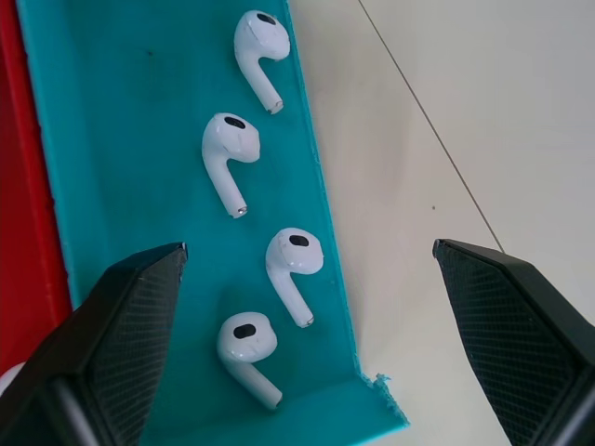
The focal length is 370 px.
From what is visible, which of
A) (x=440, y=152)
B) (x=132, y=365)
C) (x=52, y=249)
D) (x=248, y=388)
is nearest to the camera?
(x=132, y=365)

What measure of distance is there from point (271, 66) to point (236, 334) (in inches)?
4.93

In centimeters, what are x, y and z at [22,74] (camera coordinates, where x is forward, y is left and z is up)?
(9.5, 7.0, 3.8)

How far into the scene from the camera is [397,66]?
19.9 cm

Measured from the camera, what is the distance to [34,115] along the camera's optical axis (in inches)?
3.68

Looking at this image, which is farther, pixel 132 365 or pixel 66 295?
pixel 66 295

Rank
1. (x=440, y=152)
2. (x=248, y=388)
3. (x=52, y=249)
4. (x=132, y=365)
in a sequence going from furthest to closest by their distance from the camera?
(x=440, y=152)
(x=248, y=388)
(x=52, y=249)
(x=132, y=365)

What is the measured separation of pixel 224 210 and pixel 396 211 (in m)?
0.089

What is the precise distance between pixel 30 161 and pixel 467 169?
200 mm

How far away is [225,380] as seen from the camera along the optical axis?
0.479 ft

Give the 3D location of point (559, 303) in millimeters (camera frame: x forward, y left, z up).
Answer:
(64, -47, -14)

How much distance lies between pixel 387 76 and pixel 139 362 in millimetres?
184

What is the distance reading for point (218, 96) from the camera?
0.165 metres

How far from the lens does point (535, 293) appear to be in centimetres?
6.6

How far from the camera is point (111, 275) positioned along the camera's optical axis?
7.3cm

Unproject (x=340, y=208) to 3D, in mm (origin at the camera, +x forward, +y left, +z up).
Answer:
(180, -24, 6)

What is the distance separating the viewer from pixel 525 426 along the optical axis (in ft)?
0.214

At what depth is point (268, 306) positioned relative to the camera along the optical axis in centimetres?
15.8

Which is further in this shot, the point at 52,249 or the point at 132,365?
the point at 52,249

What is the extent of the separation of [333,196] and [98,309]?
0.431 ft

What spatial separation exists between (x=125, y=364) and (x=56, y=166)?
0.059m

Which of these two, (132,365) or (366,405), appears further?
(366,405)

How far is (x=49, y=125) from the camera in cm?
9.9
